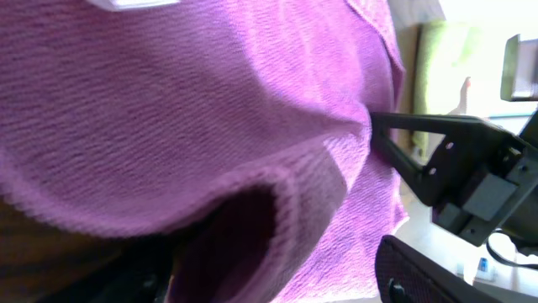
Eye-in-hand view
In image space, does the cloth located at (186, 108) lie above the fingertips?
Yes.
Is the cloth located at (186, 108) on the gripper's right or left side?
Left.
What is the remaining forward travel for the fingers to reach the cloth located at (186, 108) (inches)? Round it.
Around 1 inch.
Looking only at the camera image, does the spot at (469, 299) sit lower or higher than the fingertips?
The spot at (469, 299) is lower in the camera image.
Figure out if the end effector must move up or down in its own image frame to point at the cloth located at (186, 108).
Up.
